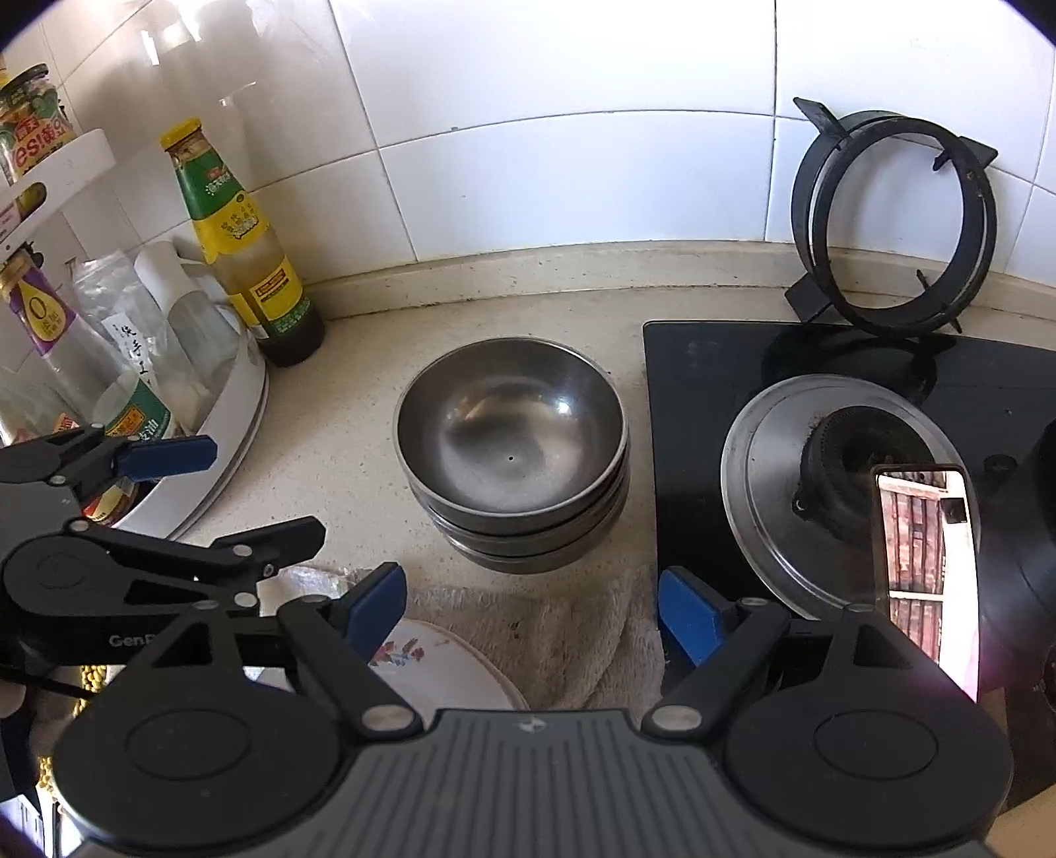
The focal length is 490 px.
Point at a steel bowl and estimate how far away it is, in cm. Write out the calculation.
Position in the image: (507, 433)
Edge pixels: (407, 473), (618, 395)
Apparent size = √((618 − 407)² + (473 − 395)²) = 225 px
Actual size ≈ 11.2 cm
Distance = focal length × actual size / apparent size = 490 × 11.2 / 225 = 24.4 cm
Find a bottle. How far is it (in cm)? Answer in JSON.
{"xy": [239, 242], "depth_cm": 33.4}
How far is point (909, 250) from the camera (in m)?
0.346
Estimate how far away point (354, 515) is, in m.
0.331
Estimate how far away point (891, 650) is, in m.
0.066
